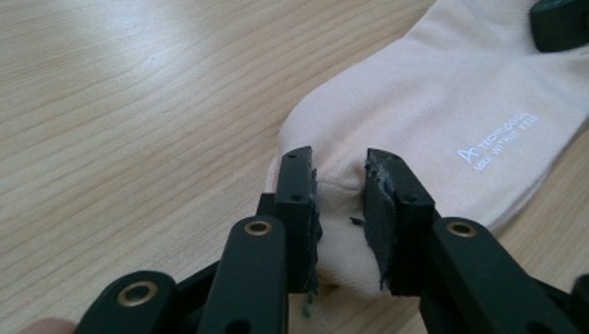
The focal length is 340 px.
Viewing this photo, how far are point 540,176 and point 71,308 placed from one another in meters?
0.15

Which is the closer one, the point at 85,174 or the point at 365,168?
the point at 365,168

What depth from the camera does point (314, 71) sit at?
0.507ft

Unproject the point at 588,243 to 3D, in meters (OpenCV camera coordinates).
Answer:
(0.103, 0.027, 0.112)

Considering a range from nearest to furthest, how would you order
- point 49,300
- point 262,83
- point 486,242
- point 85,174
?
point 486,242, point 49,300, point 85,174, point 262,83

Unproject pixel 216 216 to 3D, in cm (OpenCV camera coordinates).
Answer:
(-2.6, 1.7, 11.3)

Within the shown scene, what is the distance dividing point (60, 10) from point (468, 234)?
207mm

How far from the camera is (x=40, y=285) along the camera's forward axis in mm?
99

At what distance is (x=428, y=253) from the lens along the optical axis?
73 millimetres

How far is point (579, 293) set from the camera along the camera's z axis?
54 mm

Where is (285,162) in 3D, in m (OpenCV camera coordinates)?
(-0.002, -0.001, 0.091)

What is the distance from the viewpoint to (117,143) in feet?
0.42

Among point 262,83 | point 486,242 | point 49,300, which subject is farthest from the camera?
point 262,83

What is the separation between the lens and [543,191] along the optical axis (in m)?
0.12

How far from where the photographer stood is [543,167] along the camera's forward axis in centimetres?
11.4

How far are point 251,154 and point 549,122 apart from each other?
0.12 metres

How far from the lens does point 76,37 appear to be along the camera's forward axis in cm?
16.1

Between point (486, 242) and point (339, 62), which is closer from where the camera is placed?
point (486, 242)

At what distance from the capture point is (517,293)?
0.05 m

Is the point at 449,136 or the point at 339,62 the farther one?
the point at 339,62

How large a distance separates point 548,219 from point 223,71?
0.14 metres

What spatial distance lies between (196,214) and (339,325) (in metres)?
0.06

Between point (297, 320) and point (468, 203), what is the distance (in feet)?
0.20
